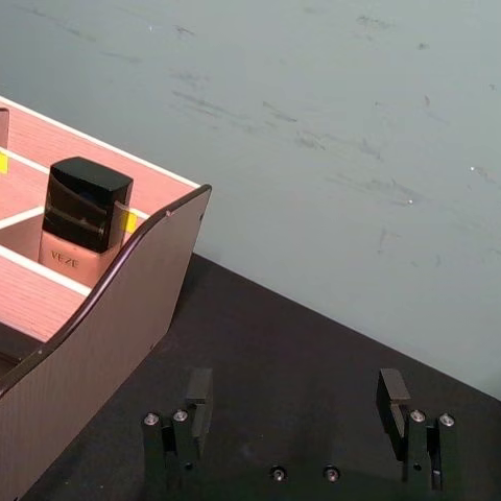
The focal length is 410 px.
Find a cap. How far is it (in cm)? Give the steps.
Pixel: (88, 195)
Edge pixels: (79, 245), (93, 162)
Size in the image = sqrt((93 - 79)**2 + (245 - 162)**2) = 84 px
Real size ~ 4.8 cm
Distance = focal length * real size / size in the image = 410 * 4.8 / 84 = 23.4 cm
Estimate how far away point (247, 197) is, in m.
0.461
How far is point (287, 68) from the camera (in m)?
0.402
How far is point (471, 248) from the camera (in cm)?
41.7
